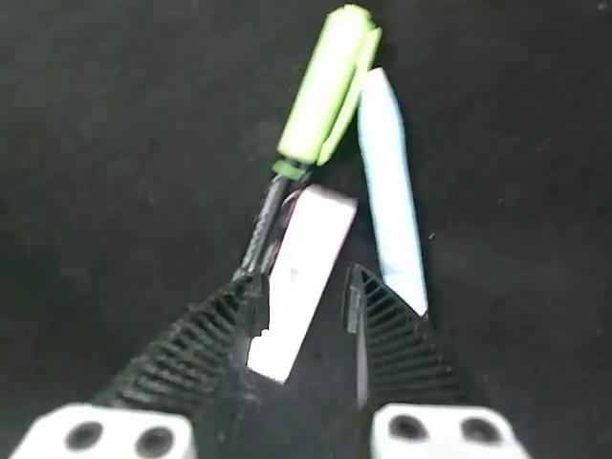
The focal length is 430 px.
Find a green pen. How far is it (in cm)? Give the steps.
Location: (325, 86)
Edge pixels: (281, 136), (330, 155)
Apparent size = sqrt((330 - 281)^2 + (155 - 136)^2) = 53 px
Real size: about 1.5 cm
Distance from the camera = focal length * real size / apparent size = 430 * 1.5 / 53 = 12.2 cm
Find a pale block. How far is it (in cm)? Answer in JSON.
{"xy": [298, 269], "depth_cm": 13.2}
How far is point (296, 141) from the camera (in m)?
0.124
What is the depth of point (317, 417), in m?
0.163
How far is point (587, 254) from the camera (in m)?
0.134
